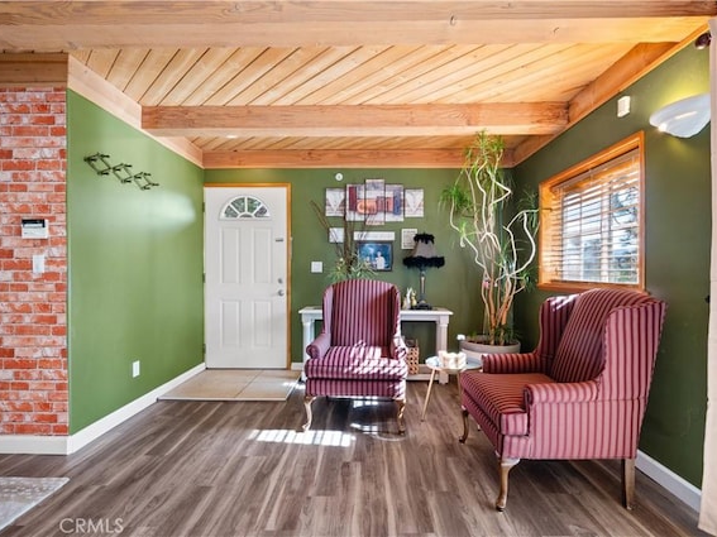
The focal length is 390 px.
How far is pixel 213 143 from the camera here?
4169 mm

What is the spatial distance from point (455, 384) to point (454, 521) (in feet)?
7.16

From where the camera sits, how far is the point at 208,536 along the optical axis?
5.60 ft

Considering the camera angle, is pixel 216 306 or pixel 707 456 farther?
pixel 216 306

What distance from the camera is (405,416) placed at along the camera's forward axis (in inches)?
121

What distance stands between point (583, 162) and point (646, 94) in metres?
0.69

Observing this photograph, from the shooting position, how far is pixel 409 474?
7.19 ft

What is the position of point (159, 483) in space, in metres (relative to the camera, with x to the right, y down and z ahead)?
(-1.08, 1.18, 2.14)

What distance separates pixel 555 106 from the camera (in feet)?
10.2

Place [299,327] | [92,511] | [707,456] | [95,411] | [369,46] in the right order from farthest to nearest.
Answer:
1. [299,327]
2. [95,411]
3. [369,46]
4. [92,511]
5. [707,456]

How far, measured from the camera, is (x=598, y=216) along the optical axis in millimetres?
2776

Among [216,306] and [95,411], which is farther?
[216,306]

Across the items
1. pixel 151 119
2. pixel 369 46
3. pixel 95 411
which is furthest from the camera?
pixel 151 119

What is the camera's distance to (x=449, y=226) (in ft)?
14.3

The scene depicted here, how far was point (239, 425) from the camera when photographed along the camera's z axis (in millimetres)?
2923

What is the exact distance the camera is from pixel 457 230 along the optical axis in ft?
14.2

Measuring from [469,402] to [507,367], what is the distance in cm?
37

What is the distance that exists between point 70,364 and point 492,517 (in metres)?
2.63

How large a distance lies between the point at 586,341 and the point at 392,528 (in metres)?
1.41

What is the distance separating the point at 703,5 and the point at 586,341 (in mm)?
1701

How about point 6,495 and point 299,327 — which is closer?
point 6,495

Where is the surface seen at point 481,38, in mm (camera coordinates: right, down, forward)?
(631, -1181, 1967)

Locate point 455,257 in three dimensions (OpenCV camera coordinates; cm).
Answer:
(111, -13, 435)
